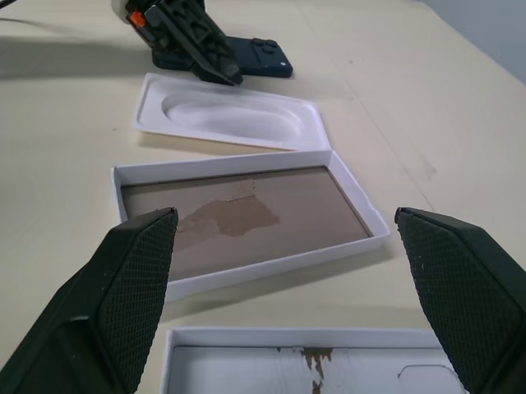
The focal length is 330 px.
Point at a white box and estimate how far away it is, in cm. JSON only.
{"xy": [233, 360], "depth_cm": 15.9}
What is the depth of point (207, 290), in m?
0.179
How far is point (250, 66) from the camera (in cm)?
35.3
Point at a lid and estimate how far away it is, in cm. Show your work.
Pixel: (179, 107)
Edge pixels: (139, 100), (325, 131)
Apparent size = sqrt((325 - 139)**2 + (131 - 100)**2) = 189 px
True size ~ 16.6 cm
Depth = focal length * true size / apparent size = 330 * 16.6 / 189 = 29.0 cm
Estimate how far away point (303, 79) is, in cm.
37.6
